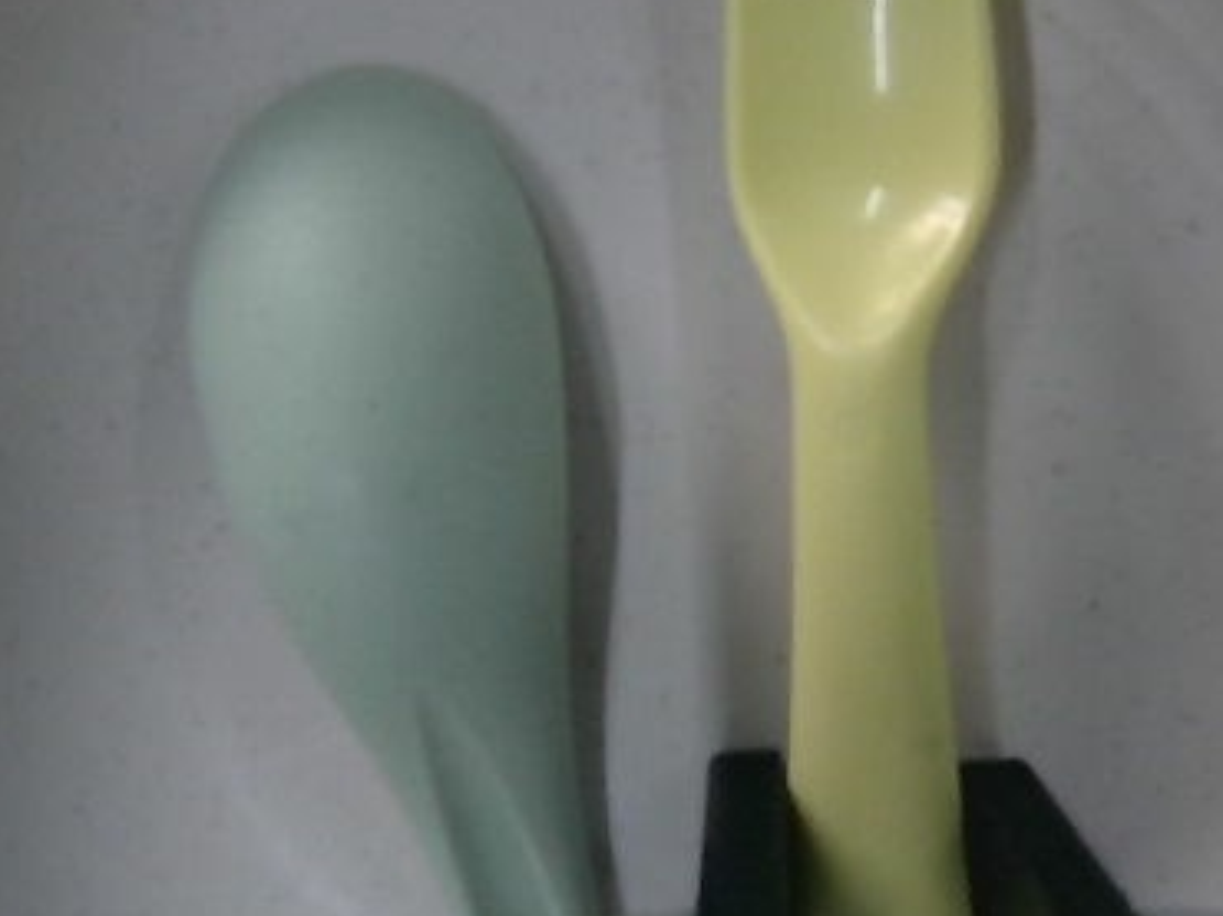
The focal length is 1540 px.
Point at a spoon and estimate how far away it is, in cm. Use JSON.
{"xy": [375, 345], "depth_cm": 13.9}
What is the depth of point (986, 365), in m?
0.15
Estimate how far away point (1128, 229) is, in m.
0.14
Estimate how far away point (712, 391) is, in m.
0.15
